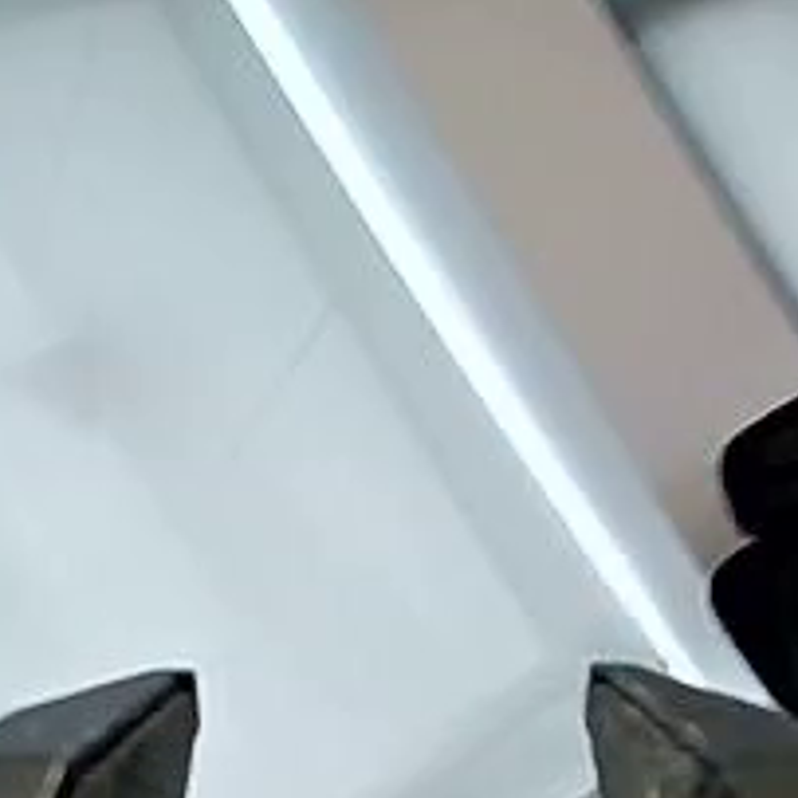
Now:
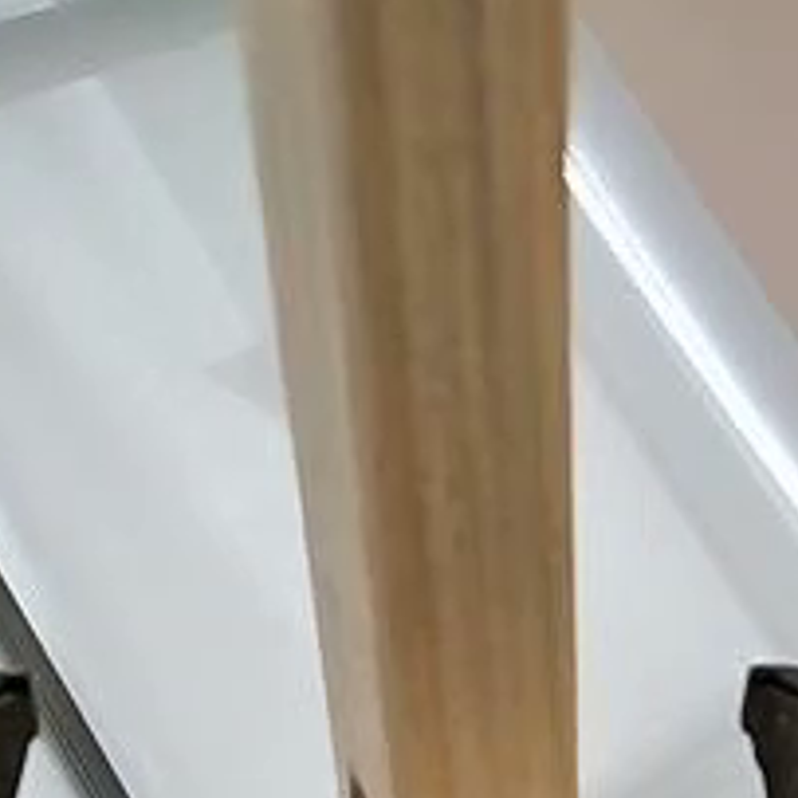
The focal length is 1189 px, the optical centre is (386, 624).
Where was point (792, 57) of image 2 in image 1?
[568, 87]
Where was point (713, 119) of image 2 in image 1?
[496, 143]
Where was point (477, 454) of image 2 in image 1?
moved
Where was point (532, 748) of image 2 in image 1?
moved
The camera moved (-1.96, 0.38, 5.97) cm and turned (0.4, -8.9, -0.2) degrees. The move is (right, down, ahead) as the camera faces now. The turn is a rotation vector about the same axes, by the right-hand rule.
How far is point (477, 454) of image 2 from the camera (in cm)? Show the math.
In image 1: it moved, so can't triangulate
Estimated depth ~ 9.6 cm
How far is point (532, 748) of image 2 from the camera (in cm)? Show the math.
In image 1: it moved, so can't triangulate
Estimated depth ~ 11.1 cm
